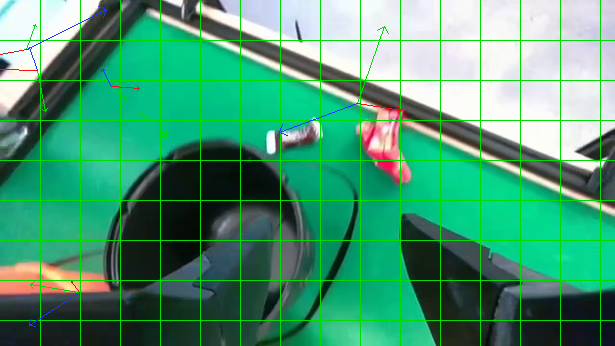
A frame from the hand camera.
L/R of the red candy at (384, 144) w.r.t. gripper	right
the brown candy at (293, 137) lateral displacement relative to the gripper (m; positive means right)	-0.04
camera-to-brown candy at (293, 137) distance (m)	0.41
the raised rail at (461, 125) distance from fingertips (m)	0.32
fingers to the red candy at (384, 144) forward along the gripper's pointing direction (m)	0.25
